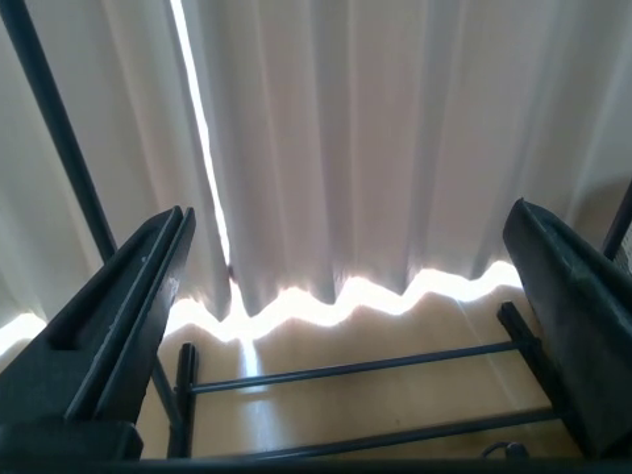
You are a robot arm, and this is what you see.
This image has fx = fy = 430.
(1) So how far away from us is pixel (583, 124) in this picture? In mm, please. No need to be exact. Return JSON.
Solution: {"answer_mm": 831}
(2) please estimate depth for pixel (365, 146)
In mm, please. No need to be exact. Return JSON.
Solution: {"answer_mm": 802}
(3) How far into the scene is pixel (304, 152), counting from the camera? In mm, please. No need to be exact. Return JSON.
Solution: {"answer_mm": 779}
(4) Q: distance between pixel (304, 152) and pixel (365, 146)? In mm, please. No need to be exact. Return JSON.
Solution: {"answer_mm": 116}
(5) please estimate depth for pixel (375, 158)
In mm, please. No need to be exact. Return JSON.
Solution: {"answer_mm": 814}
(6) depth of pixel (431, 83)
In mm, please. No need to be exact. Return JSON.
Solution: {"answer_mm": 734}
